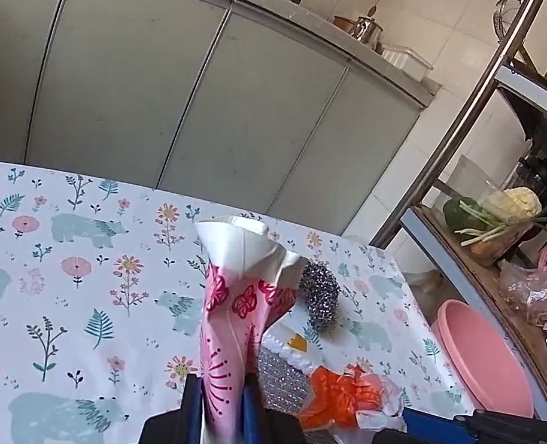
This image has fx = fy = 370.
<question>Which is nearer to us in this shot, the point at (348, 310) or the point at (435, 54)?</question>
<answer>point at (348, 310)</answer>
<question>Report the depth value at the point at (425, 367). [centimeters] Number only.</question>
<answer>35</answer>
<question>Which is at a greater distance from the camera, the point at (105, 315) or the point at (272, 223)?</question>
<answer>point at (272, 223)</answer>
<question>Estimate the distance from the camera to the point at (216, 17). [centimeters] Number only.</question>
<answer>82</answer>
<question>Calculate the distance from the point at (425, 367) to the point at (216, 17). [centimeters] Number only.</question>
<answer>86</answer>
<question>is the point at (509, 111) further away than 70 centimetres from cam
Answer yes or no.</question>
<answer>yes</answer>
